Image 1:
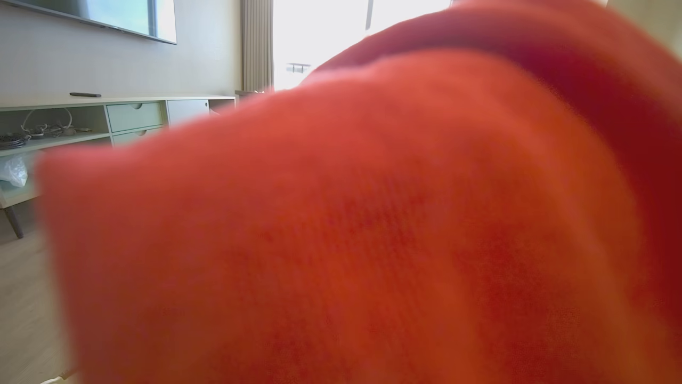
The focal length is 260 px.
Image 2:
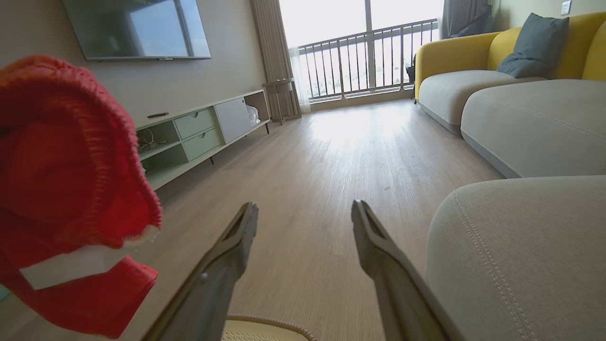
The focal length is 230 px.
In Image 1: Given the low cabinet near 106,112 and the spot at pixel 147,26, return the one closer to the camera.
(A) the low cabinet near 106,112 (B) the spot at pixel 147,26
A
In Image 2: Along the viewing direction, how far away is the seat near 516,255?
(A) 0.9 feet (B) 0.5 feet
A
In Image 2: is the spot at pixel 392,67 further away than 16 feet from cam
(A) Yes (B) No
B
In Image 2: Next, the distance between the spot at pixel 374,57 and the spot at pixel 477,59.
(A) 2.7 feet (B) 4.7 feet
B
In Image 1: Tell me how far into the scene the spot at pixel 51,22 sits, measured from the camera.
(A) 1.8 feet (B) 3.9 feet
B
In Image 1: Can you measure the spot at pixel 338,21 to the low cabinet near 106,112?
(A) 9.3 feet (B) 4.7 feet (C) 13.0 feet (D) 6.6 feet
A
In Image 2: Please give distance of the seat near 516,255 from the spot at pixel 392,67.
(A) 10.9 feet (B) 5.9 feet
A
